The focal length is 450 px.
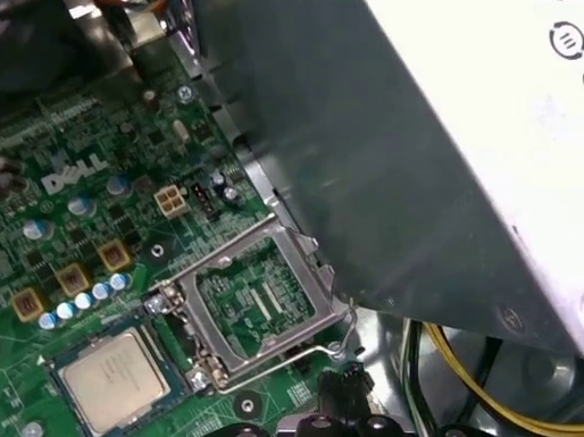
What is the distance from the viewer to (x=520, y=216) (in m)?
0.063

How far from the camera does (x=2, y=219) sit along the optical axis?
0.187m

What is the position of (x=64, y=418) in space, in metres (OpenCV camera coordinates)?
(-0.089, 0.078, 0.180)

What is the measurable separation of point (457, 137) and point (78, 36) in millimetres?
119

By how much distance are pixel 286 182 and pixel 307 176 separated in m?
0.033

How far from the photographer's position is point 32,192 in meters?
0.190

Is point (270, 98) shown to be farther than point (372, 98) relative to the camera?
Yes

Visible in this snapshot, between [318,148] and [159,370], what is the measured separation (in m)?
0.117

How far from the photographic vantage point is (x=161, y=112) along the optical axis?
0.663 feet

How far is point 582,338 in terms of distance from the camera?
0.062m

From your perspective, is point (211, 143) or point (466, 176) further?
point (211, 143)

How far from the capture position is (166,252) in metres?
0.194

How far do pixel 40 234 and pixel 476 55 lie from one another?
0.584 ft

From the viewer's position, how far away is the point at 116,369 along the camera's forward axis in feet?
0.590

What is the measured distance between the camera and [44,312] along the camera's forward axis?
0.586ft

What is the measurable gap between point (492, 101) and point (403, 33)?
0.054 feet

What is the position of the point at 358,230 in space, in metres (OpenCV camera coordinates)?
(0.019, 0.004, 0.129)

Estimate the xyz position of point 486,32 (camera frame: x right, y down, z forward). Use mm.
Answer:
(30, -28, 66)

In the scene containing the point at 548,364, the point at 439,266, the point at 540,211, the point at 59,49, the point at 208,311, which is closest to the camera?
the point at 540,211

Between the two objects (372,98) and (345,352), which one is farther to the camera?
(345,352)

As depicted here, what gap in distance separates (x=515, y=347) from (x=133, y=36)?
22.3cm

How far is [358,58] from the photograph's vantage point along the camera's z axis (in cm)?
7.6

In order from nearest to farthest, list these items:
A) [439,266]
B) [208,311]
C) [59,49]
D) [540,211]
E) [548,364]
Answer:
1. [540,211]
2. [439,266]
3. [59,49]
4. [208,311]
5. [548,364]
